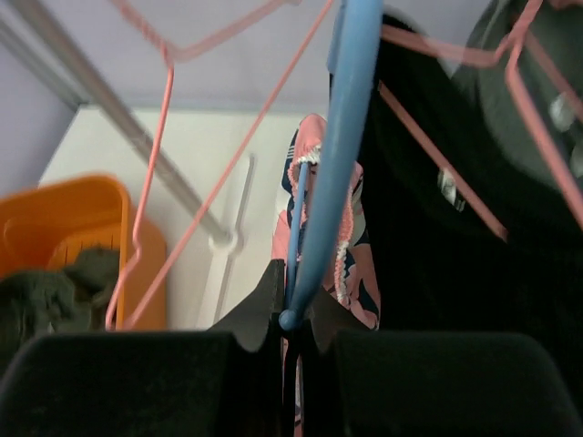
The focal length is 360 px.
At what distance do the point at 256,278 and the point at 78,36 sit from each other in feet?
1.960

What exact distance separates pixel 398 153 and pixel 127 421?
308 millimetres

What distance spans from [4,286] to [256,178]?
447 mm

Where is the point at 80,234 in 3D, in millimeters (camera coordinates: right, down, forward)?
(-414, 23, 683)

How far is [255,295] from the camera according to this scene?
0.343 ft

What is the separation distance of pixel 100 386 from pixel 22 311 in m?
0.688

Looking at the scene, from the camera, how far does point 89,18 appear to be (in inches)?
25.79

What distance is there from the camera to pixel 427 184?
0.300 m

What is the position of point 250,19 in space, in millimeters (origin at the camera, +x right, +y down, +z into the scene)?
(-72, -331, 578)

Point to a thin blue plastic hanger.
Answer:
[342,137]

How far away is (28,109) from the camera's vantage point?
79.6 centimetres

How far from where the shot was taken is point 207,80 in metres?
0.747

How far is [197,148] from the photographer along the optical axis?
2.507 feet

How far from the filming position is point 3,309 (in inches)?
21.77

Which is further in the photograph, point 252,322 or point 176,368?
point 252,322

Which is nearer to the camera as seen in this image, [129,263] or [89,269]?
[129,263]

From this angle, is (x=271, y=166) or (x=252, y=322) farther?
(x=271, y=166)

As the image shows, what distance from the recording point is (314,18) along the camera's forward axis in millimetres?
567
